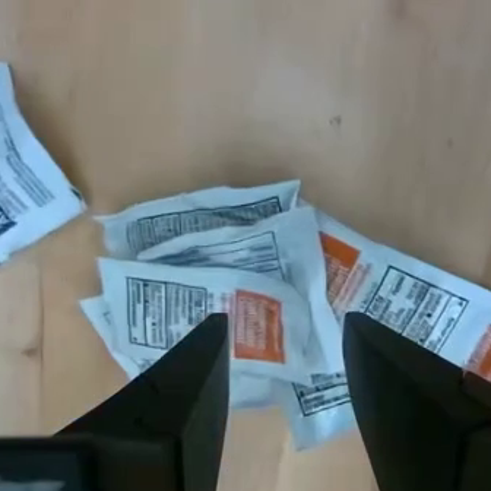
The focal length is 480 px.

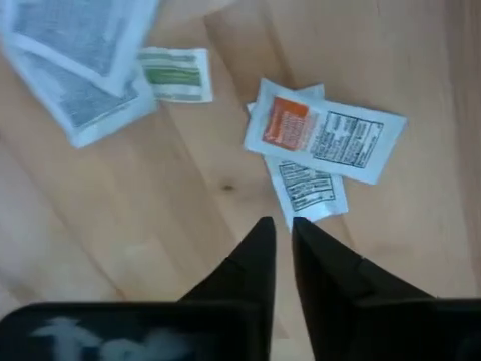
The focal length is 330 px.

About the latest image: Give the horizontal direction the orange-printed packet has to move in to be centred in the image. left
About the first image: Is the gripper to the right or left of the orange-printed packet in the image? right
